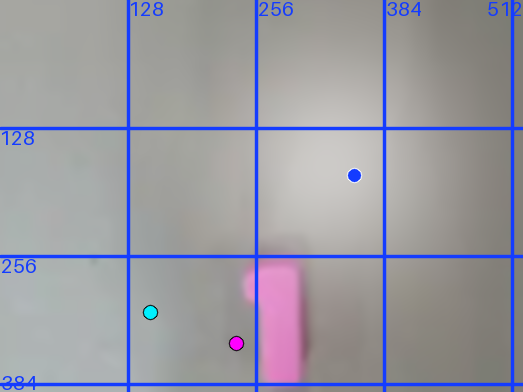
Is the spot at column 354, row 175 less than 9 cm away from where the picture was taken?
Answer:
nope
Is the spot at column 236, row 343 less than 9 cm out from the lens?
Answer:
nope
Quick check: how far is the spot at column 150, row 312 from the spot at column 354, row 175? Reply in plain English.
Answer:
Taking depth into account, the spot at column 150, row 312 and the spot at column 354, row 175 are 7.6 cm apart.
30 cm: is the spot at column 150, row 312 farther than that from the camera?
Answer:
nope
